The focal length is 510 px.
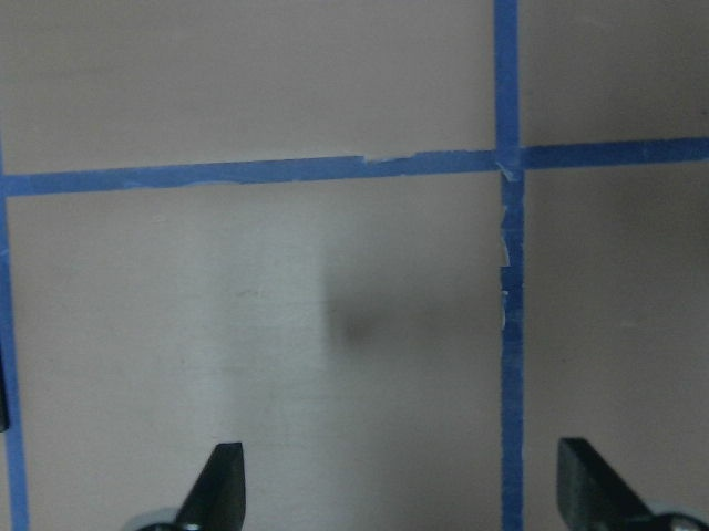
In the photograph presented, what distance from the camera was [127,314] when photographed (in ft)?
0.803

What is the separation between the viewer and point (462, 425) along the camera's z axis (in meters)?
0.236

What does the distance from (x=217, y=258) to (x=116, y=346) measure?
6.7 cm

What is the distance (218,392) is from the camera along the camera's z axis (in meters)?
0.244

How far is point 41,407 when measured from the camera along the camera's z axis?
25.3cm

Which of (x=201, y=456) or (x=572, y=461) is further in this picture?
(x=201, y=456)

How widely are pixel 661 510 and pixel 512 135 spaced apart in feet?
0.594

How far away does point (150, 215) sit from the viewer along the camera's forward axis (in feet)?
0.785

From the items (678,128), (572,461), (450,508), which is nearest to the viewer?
(572,461)

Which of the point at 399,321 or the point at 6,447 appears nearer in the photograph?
the point at 399,321

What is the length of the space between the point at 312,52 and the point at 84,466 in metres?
0.227

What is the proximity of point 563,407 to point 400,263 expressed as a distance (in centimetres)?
9.8

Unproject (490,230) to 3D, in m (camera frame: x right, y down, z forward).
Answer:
(0.058, -0.016, 0.227)

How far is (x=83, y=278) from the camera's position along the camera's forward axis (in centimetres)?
24.5

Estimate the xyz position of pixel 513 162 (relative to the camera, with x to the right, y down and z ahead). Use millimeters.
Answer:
(68, -46, 223)

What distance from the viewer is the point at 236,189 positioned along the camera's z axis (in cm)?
23.5

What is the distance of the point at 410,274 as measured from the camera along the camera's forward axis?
231 millimetres

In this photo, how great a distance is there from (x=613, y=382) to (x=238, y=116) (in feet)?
0.673

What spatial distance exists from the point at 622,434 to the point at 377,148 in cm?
16.8

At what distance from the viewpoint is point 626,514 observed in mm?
110

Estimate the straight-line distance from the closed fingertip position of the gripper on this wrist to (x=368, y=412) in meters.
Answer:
0.080

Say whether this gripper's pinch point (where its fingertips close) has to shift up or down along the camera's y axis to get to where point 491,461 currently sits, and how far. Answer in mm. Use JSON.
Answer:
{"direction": "down", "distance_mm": 32}

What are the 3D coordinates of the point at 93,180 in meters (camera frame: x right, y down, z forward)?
(-0.123, -0.041, 0.240)

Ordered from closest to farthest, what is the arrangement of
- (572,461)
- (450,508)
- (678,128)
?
1. (572,461)
2. (678,128)
3. (450,508)

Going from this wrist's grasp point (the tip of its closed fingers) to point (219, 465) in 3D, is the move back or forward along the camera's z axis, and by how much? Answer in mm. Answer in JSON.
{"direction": "back", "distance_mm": 30}

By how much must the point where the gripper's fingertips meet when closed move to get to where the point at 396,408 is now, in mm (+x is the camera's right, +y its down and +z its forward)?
(5, 8, 78)

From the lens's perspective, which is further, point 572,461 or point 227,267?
point 227,267
